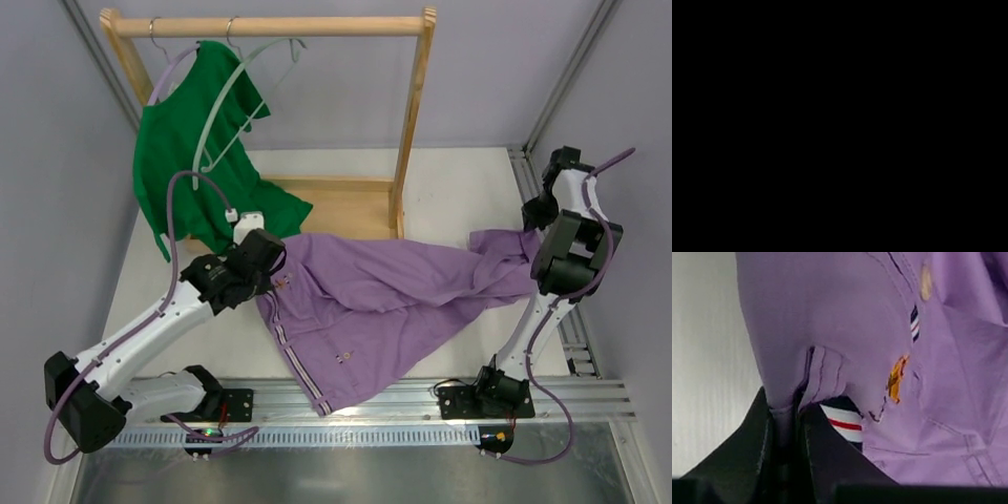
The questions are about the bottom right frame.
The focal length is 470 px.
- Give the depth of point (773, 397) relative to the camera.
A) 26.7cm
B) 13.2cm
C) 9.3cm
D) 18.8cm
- B
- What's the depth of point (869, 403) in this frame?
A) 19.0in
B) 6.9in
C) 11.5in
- B
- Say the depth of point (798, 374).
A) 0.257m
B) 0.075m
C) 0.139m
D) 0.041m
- C
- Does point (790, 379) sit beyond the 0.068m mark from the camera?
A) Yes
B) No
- A
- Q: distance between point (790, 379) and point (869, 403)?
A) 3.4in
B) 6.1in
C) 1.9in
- C
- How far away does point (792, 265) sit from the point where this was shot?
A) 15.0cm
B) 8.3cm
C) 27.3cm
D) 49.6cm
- A
